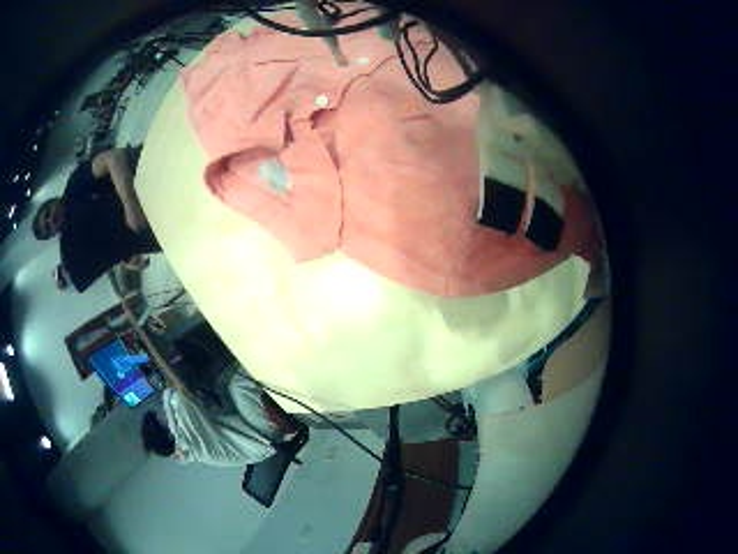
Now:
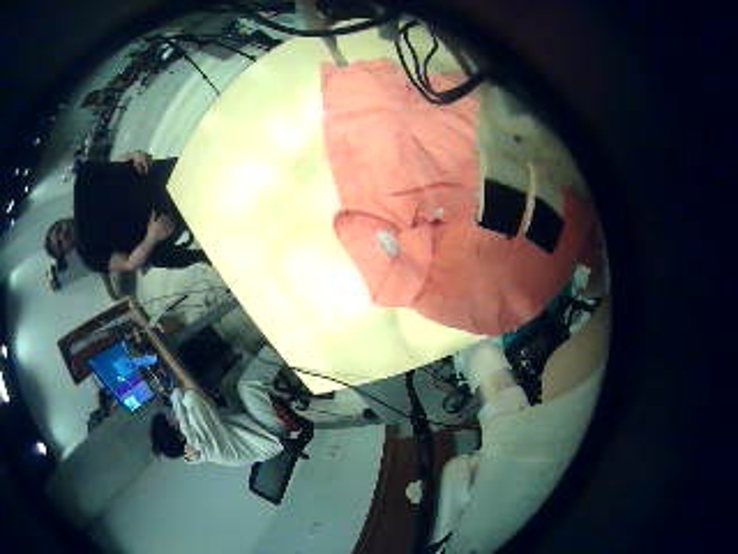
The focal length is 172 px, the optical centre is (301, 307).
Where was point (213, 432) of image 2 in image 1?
[200, 433]
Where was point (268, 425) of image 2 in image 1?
[259, 428]
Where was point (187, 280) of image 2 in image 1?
hidden
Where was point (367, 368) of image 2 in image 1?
[342, 396]
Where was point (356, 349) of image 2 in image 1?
[324, 374]
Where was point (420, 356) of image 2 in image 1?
[414, 391]
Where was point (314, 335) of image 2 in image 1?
[273, 352]
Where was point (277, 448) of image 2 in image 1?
[269, 451]
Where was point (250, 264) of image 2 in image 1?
[196, 263]
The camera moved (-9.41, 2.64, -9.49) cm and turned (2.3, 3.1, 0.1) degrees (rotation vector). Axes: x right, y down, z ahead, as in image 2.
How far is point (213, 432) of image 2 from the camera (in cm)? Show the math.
Same point in image 1: (200, 433)
Lens distortion: too large to triangulate
Estimated depth: about 73.7 cm
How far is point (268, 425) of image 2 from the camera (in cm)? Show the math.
Same point in image 1: (259, 428)
Lens distortion: too large to triangulate
Estimated depth: about 96.9 cm
